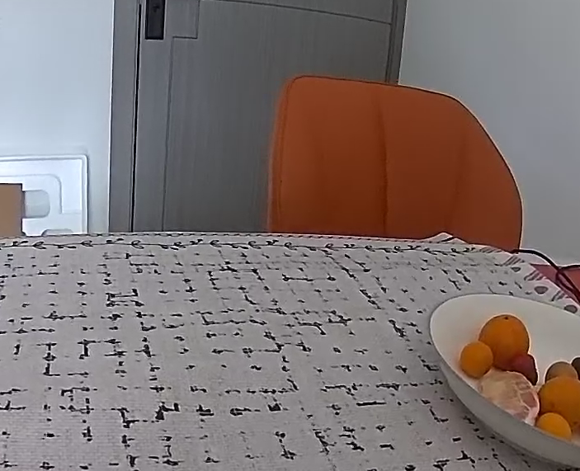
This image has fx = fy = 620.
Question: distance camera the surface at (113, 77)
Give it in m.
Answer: 1.66 meters.

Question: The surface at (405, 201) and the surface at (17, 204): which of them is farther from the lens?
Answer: The surface at (17, 204).

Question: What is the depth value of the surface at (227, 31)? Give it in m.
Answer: 1.73 meters.

